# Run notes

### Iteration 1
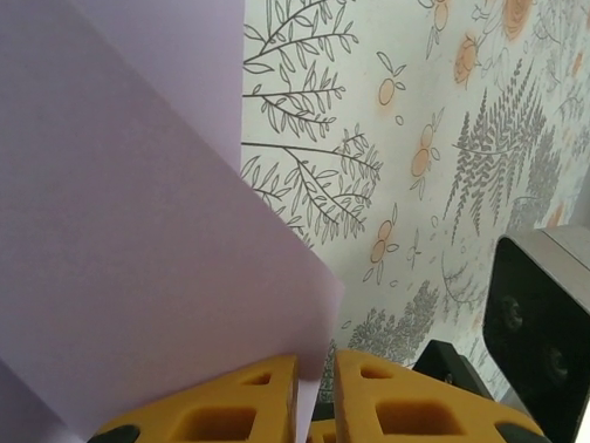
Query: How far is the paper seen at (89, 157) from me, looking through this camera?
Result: 6.3 cm
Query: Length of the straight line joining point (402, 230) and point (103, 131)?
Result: 13.4 cm
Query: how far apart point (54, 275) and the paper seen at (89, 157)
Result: 1.7 cm

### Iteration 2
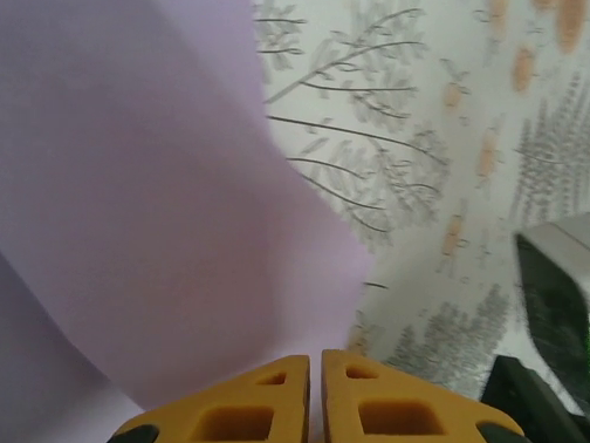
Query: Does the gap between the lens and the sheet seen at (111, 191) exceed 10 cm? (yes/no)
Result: no
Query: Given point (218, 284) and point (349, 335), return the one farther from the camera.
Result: point (349, 335)
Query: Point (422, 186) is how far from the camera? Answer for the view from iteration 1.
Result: 18.0 cm
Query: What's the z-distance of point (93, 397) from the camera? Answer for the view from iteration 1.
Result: 7.1 cm
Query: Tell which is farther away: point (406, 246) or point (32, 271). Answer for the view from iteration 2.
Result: point (406, 246)
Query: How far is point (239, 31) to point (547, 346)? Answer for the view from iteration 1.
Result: 9.9 cm
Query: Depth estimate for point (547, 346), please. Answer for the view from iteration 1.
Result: 10.9 cm
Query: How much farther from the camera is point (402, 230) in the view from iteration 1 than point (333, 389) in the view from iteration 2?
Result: 10.3 cm
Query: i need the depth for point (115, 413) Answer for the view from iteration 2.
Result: 9.6 cm
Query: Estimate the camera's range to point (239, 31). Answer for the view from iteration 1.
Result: 8.7 cm
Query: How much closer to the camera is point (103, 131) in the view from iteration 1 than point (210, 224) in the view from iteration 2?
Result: 3.6 cm
